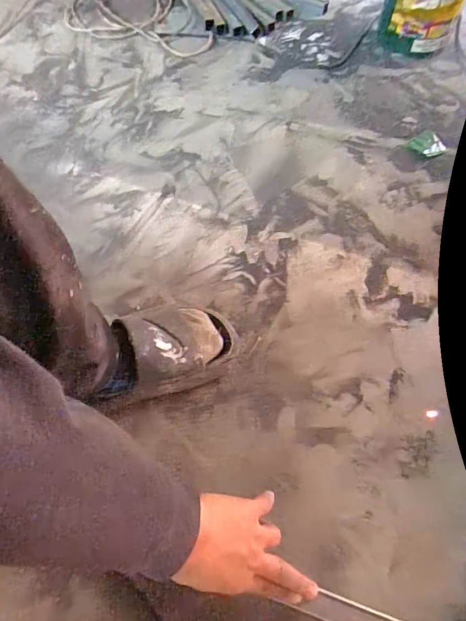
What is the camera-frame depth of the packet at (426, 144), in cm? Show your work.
Opposite edges: (411, 151), (435, 133)
Real span across the view ~ 5.6 cm
Apparent span = sqrt((435 - 411)**2 + (151 - 133)**2) = 30 px
Focal length ~ 430 px
Distance from the camera = focal length * real span / apparent span = 430 * 5.6 / 30 = 80.3 cm
